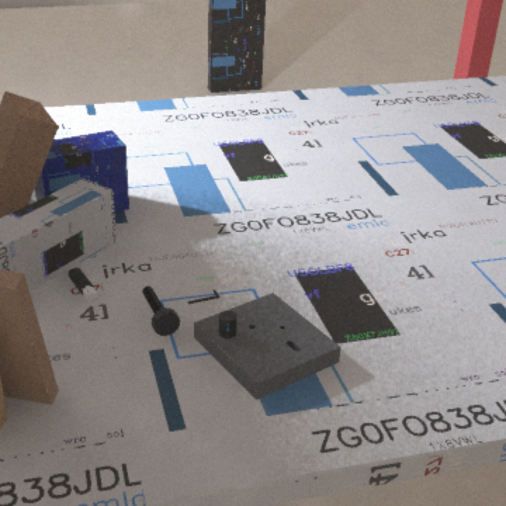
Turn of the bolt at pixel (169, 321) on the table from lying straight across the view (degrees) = 65 degrees
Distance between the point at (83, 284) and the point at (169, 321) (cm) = 12.0 cm
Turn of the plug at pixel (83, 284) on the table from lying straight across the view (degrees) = 58 degrees
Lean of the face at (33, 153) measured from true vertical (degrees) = 0 degrees
